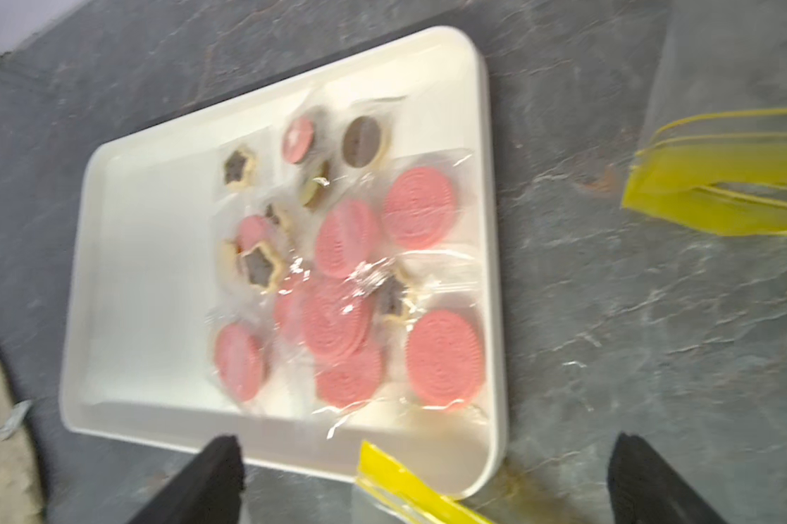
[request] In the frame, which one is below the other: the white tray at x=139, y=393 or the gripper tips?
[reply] The gripper tips.
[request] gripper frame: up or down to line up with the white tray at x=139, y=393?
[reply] Down.
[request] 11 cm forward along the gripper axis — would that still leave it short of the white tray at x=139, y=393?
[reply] Yes.
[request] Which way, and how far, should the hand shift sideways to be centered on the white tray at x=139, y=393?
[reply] Left 9.1 in.
